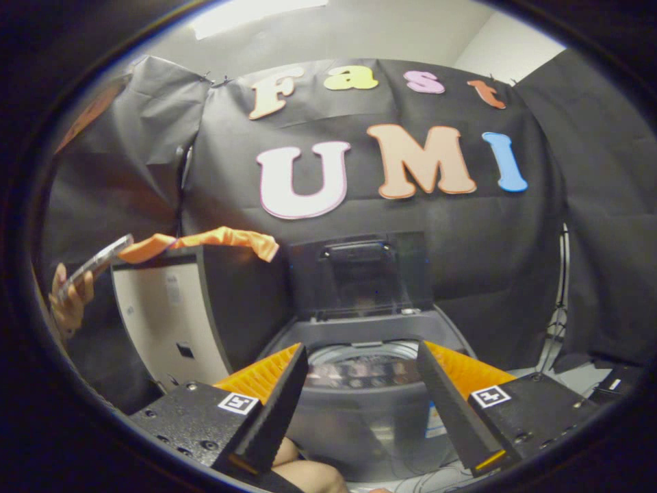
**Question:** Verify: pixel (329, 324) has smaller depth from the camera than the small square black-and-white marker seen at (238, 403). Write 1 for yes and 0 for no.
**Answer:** 0

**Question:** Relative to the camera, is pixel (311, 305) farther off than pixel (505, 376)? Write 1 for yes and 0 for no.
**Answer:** 1

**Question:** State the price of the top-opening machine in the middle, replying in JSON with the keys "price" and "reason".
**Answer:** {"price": null, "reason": "The photo doesn't show what the machine cost, so I can't tell."}

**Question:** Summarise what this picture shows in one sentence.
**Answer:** A fisheye view shows a two-fingered gripper in front of an open top-loading machine, with colourful letters on a black backdrop behind it and a hand holding something with an orange cloth-like strip on the left.

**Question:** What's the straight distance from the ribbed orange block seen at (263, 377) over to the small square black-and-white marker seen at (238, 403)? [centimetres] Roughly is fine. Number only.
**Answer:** 4

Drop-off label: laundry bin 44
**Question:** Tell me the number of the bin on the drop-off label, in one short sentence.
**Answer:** The drop-off label says bin 44.

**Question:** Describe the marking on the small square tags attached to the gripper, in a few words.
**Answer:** Black-and-white blocky pattern

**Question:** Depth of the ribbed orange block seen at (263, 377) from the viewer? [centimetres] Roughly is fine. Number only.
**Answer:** 10

